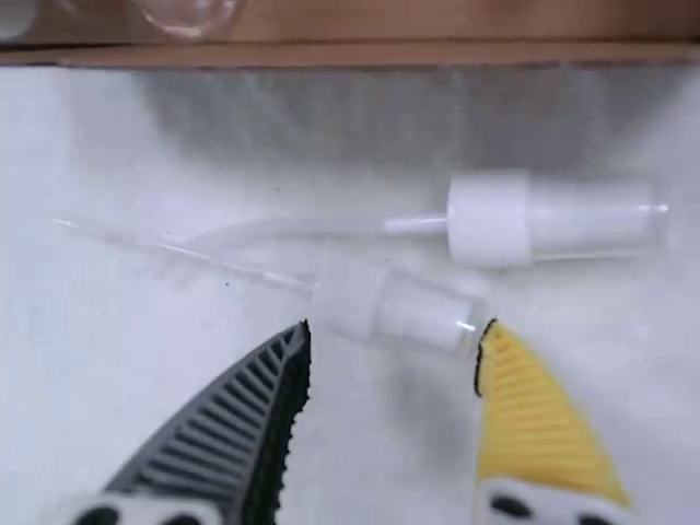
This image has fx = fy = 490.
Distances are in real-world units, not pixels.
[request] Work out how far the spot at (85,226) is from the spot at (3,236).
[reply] 4.9 centimeters
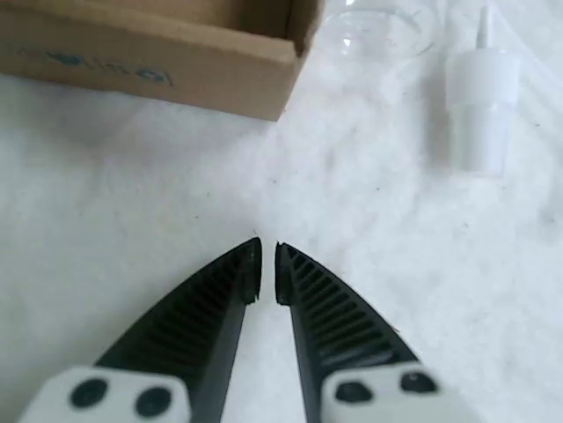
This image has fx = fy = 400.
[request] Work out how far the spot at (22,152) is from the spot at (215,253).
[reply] 7.5 centimeters
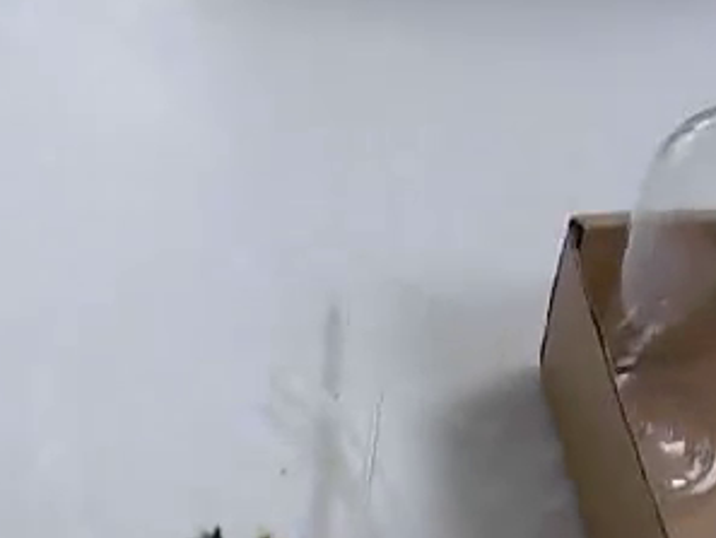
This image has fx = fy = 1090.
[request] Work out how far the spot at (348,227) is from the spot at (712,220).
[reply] 12.8 centimeters
